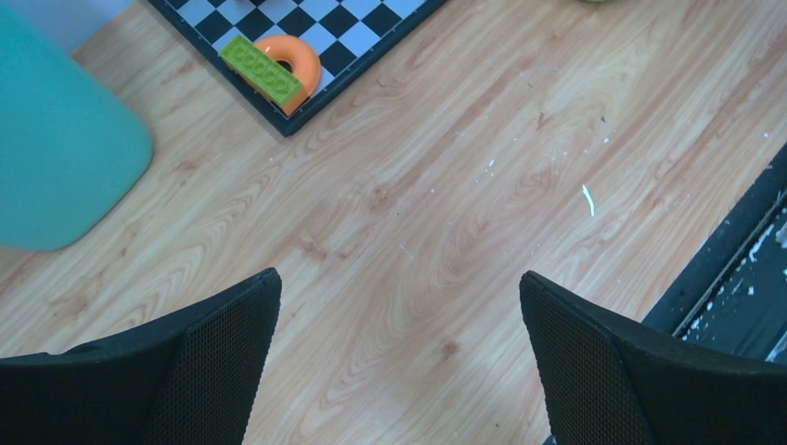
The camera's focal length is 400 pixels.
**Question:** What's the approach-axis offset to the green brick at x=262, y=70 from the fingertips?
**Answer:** about 12.3 in

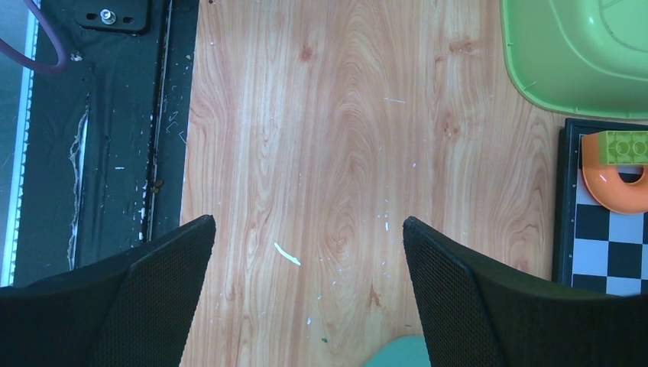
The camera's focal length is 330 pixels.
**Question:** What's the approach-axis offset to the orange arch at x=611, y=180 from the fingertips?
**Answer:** about 5.0 in

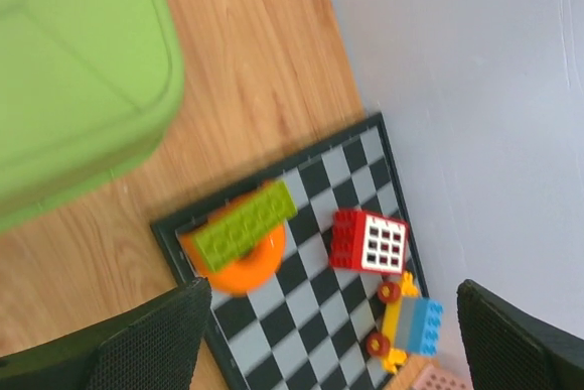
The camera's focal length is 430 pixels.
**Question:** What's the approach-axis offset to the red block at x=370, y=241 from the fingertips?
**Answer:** about 8.3 in

